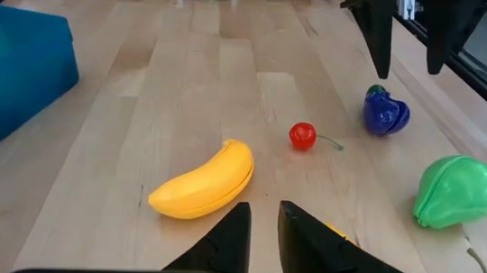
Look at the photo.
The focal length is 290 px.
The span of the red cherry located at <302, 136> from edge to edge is 2.4cm.
